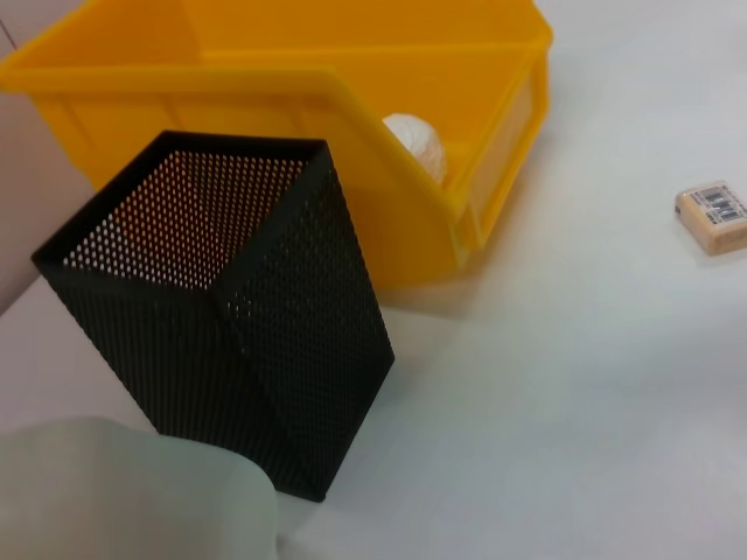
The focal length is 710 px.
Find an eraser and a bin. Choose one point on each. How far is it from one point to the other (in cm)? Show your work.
Eraser: pixel (712, 210), depth ~ 30.2 cm
Bin: pixel (224, 230), depth ~ 28.5 cm
Gap across the image ~ 20.3 cm
Depth gap = 30.2 - 28.5 = 1.7 cm
Total distance = sqrt(gap across the image**2 + depth gap**2) = sqrt(20.3**2 + 1.7**2) = 20.4 cm
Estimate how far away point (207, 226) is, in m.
0.286
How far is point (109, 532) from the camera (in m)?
0.254
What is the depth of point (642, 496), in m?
0.233
